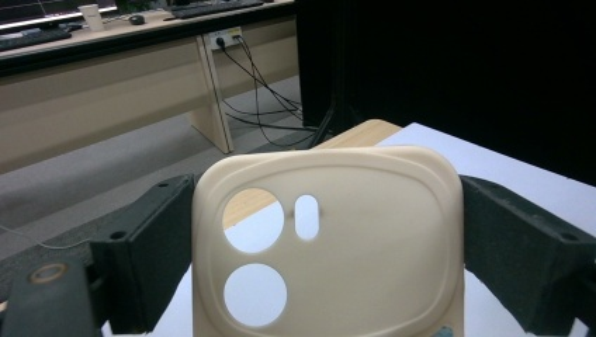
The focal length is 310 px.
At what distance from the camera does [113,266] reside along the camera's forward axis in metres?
0.062

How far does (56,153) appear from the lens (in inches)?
51.98

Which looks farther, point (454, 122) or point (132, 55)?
point (132, 55)

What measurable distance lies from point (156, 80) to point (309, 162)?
1538 mm

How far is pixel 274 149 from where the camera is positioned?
5.784ft

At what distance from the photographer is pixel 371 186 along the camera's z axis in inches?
3.42

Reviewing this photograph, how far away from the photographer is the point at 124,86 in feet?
4.428

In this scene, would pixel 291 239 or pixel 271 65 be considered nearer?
pixel 291 239

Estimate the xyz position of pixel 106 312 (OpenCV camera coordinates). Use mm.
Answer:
(-40, 30, 63)

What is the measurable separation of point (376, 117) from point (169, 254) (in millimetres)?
1422

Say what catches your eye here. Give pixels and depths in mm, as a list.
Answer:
- cream phone case (366,246): 88 mm

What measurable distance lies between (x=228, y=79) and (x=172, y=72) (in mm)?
282

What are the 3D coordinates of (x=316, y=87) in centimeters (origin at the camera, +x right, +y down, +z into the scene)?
(9.2, -38.7, 145.1)

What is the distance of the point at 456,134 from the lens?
1.111 m

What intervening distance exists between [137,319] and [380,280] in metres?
0.063

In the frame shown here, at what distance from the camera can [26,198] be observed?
64.31 inches

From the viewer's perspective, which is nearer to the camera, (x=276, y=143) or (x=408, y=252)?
(x=408, y=252)

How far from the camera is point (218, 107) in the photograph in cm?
164.2
